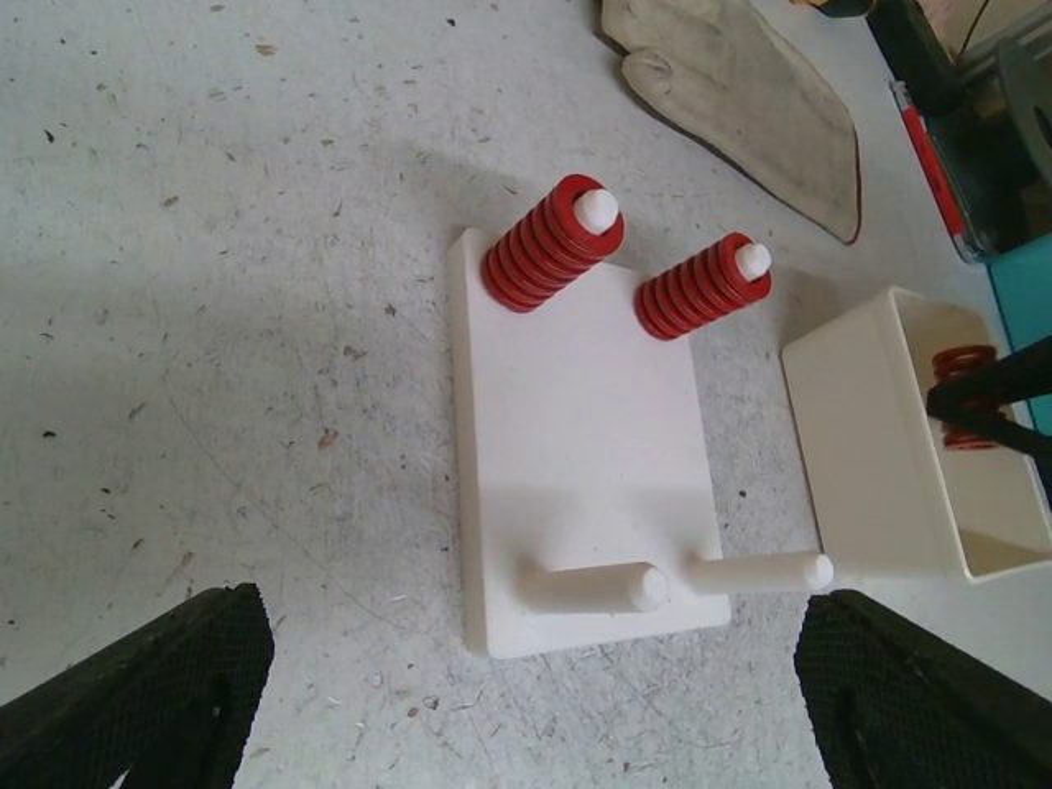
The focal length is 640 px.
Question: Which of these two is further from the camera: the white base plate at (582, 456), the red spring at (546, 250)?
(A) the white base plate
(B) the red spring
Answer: A

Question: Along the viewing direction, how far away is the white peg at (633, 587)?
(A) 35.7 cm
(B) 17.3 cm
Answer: B

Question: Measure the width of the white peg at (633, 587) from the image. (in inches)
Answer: 0.5 in.

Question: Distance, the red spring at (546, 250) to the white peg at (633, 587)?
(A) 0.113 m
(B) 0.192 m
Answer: A

